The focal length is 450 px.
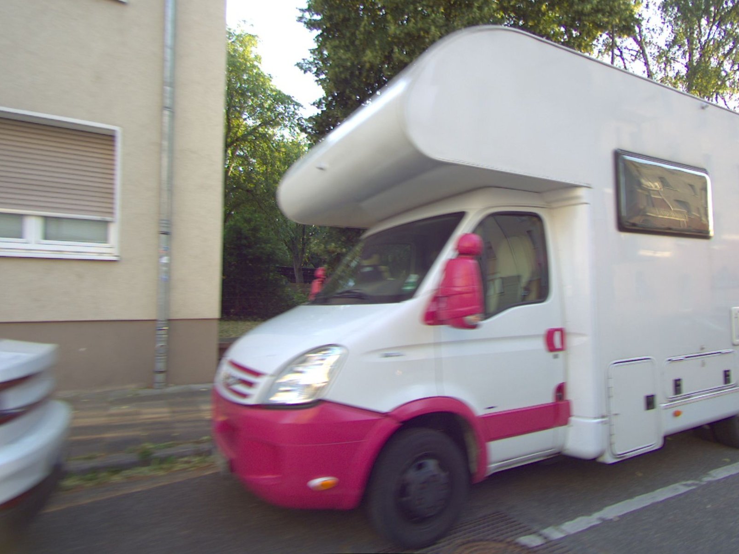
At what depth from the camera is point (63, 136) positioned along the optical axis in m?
5.71

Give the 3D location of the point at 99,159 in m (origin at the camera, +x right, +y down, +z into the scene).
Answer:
(-3.28, -1.38, 5.61)

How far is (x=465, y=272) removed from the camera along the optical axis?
2.61 m

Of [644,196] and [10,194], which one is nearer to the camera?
[644,196]

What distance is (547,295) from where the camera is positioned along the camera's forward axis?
322cm

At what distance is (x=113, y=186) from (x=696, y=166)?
626 centimetres

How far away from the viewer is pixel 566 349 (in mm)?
3130

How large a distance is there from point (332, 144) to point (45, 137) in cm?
461

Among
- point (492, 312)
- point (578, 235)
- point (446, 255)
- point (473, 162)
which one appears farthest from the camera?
point (578, 235)

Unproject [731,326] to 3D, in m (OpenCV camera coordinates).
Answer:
(3.27, 0.42, 4.03)

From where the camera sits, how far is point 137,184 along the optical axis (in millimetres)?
5815

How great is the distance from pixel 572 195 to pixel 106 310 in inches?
211

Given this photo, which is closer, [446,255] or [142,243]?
[446,255]

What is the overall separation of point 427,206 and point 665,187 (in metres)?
2.25

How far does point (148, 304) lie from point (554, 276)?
4.92 m

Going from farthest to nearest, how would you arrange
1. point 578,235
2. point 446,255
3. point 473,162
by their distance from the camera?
point 578,235
point 473,162
point 446,255

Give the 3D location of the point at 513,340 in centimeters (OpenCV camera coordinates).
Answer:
(97, 41, 304)

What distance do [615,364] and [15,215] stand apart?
21.4ft

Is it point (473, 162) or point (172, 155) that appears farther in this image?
point (172, 155)

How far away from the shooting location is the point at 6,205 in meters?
5.43

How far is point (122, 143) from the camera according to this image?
226 inches

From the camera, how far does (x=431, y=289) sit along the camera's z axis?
235 centimetres

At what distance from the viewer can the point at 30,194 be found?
5.53 metres
